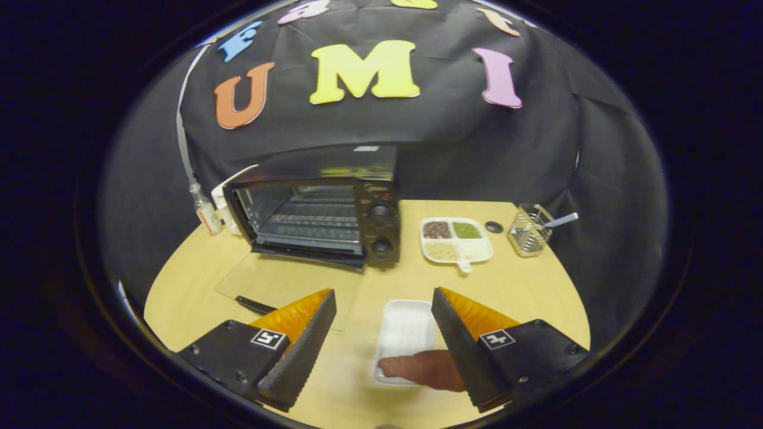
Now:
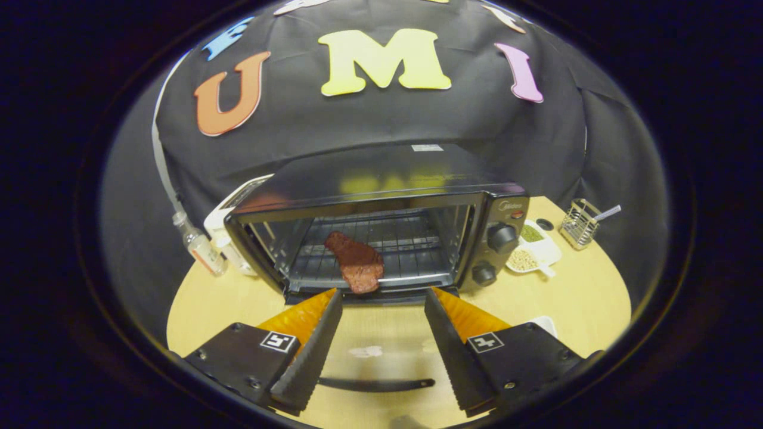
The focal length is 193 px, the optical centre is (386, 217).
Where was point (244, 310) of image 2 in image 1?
[222, 261]
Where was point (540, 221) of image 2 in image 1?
[491, 224]
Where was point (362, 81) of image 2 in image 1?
[341, 91]
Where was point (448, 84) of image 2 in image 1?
[416, 92]
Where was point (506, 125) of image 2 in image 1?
[475, 129]
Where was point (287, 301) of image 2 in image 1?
[253, 250]
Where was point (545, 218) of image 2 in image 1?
[497, 221]
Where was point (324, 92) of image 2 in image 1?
[312, 100]
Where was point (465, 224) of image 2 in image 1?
[355, 203]
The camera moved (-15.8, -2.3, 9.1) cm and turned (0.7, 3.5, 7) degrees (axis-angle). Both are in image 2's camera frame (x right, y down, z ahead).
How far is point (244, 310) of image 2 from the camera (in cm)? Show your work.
Match in image 1: (222, 261)
Lens distortion: too large to triangulate
Depth by eye ≈ 22.9 cm
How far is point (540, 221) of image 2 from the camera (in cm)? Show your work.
Match in image 1: (491, 224)
Lens distortion: too large to triangulate
Depth by eye ≈ 38.1 cm
